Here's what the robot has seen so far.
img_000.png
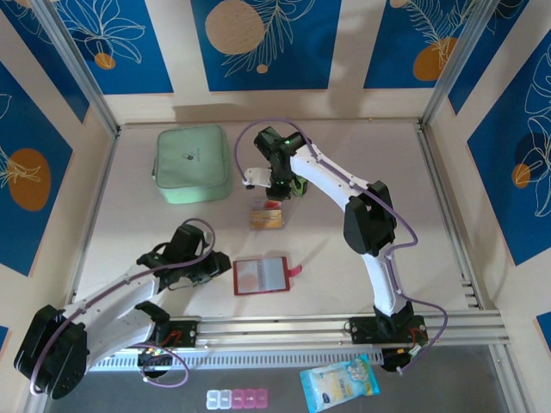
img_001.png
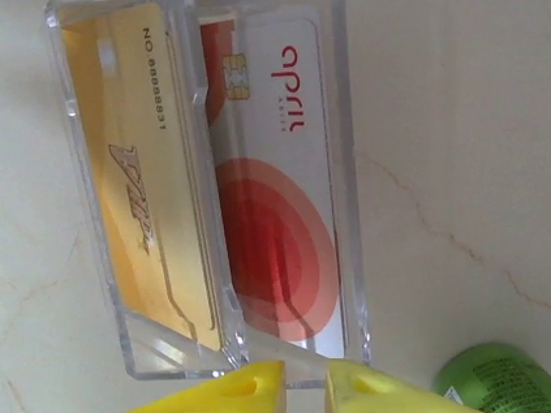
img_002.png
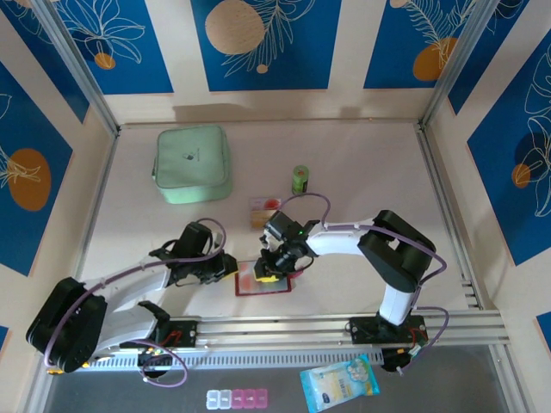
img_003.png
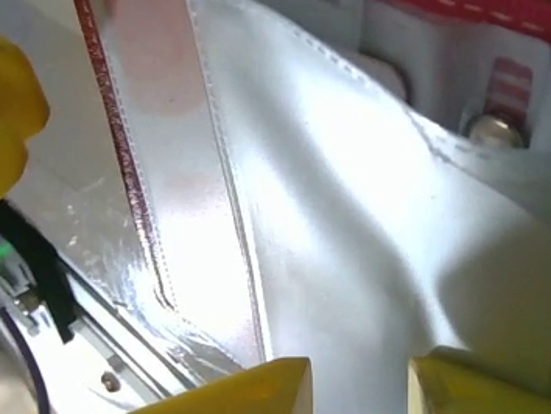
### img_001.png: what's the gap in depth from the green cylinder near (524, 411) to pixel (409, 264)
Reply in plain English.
It's 26 mm farther away.

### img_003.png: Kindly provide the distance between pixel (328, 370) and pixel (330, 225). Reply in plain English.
Best guess: 38 mm.

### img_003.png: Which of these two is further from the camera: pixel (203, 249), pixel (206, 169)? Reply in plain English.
Pixel (203, 249).

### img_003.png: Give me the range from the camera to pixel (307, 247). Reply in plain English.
Estimated at 100 mm.

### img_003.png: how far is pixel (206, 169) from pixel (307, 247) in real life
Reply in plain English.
About 26 mm, straight-line.

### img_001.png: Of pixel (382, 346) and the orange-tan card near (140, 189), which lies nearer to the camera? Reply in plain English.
I'd say the orange-tan card near (140, 189).

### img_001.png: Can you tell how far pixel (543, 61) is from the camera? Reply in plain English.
172 mm.

